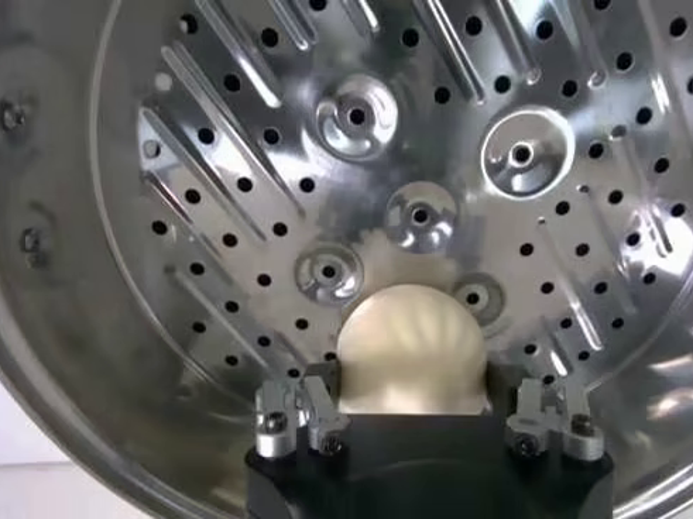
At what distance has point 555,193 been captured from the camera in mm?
202

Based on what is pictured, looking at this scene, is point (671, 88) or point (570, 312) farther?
point (570, 312)

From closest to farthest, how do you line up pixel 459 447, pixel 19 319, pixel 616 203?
pixel 459 447 < pixel 19 319 < pixel 616 203

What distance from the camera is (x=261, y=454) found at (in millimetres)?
143

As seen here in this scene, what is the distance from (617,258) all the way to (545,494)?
0.136 m

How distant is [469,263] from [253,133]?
0.115 metres

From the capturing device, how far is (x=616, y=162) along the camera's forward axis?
193mm

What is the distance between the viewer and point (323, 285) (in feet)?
0.757

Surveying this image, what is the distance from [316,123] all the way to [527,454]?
0.486ft

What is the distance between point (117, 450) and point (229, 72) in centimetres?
15.4

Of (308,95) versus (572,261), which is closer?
(308,95)

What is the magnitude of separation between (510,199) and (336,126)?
0.276ft

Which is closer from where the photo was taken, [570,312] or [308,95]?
[308,95]

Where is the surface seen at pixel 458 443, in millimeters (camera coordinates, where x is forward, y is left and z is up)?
(144, -36, -59)

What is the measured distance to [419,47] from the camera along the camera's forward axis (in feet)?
0.593

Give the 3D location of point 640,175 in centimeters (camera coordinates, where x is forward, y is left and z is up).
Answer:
(19.5, -13.2, 3.8)

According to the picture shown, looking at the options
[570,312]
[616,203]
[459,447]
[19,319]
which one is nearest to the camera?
[459,447]

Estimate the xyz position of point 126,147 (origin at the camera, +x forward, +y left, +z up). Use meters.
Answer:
(0.204, 0.092, 0.047)

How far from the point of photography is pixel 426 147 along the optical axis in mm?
198

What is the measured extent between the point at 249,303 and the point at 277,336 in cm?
2.3

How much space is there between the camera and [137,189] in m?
0.213

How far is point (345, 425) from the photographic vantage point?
14.7 centimetres

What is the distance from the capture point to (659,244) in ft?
0.678
